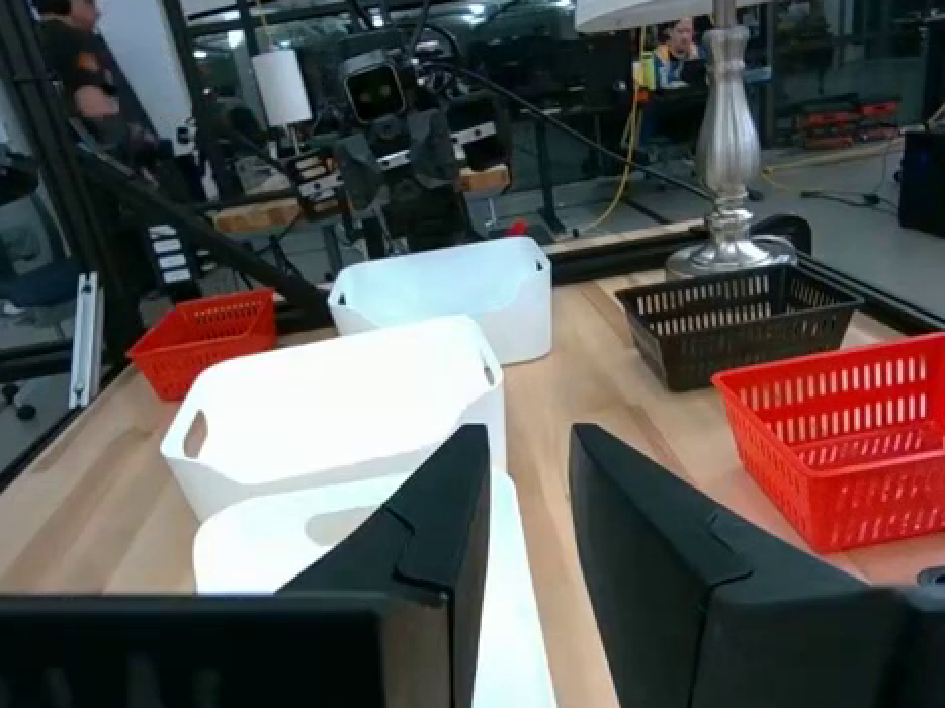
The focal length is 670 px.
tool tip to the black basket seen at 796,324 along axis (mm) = 364
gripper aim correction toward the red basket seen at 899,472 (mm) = 189 right, 108 down
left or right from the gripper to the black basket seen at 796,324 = right
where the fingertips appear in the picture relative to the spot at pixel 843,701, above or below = above
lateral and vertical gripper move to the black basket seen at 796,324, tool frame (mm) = 221 right, 96 down
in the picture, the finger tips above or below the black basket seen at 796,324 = below
